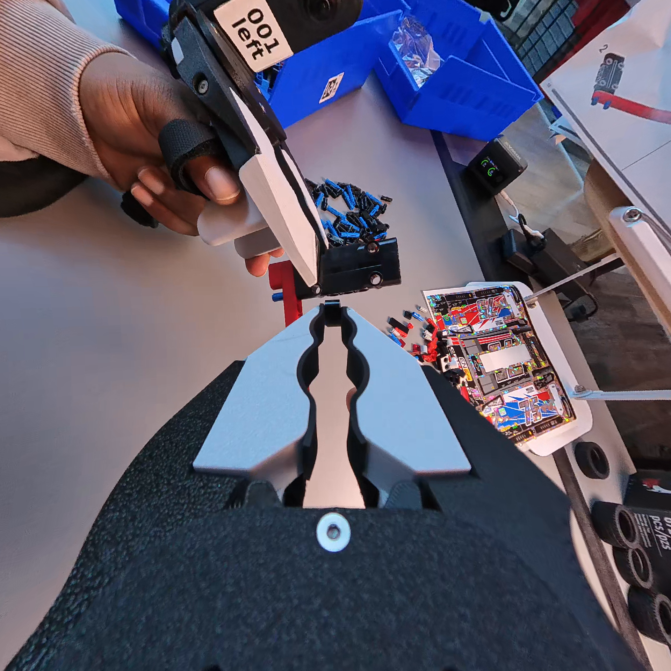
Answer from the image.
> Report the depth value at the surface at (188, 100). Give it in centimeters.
14.7 cm, roughly.
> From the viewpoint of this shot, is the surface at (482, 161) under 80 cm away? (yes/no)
Yes
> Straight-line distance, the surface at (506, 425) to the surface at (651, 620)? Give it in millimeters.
I get 226 mm.
